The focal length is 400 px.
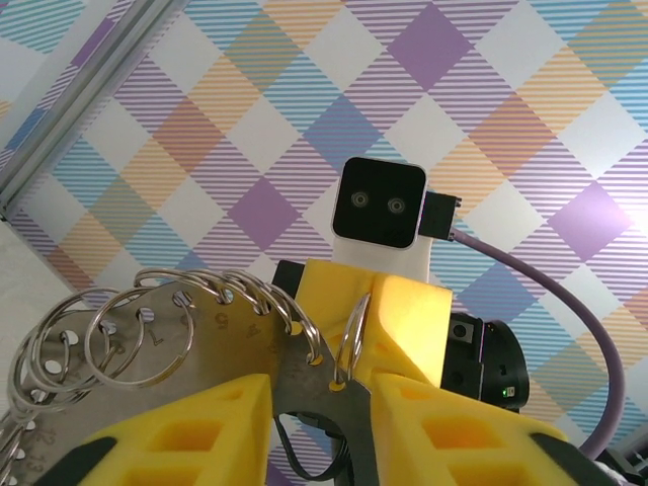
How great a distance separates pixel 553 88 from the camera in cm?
56.0

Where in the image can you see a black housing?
(486, 359)

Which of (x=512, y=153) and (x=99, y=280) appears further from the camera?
(x=99, y=280)

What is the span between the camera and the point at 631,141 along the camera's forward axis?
558 mm

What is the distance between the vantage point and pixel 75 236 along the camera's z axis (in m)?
0.693

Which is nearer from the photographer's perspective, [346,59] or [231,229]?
[346,59]

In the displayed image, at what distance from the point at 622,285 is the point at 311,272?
2.169 ft

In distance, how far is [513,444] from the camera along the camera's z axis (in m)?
0.061

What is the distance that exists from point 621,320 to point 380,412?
69.8cm

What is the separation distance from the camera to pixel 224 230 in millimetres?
660

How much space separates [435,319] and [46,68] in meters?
0.667

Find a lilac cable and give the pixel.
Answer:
(572,299)

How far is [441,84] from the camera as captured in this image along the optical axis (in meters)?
0.580

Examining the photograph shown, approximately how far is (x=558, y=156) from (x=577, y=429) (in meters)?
0.445

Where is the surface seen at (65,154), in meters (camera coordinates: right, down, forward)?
(-0.430, -0.153, 0.670)

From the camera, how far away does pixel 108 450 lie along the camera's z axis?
6.1 cm

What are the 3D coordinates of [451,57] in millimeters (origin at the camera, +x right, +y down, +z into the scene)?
(192, -271, 572)

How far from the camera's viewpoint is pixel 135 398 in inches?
4.92

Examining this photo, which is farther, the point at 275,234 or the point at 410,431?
the point at 275,234
